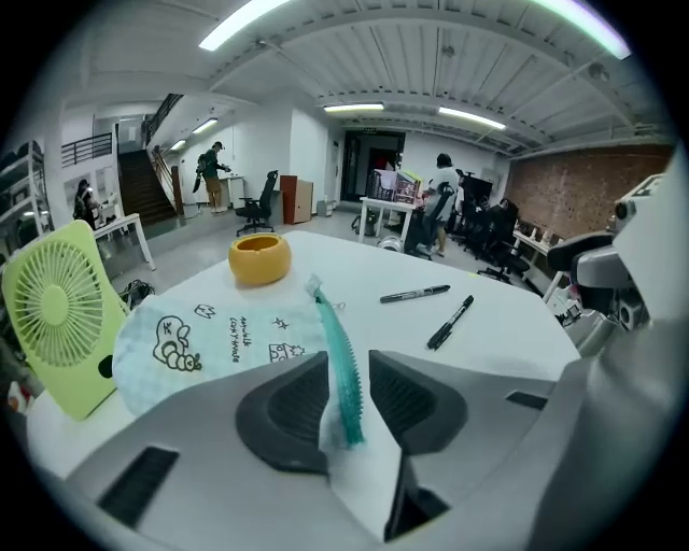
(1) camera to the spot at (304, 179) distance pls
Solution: 326.3 cm.
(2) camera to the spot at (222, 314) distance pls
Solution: 16.5 cm.
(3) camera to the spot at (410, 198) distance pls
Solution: 168.8 cm.
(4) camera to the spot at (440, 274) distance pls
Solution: 30.5 cm.
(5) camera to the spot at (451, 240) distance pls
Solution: 361.1 cm.
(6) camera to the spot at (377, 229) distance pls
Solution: 295.1 cm.
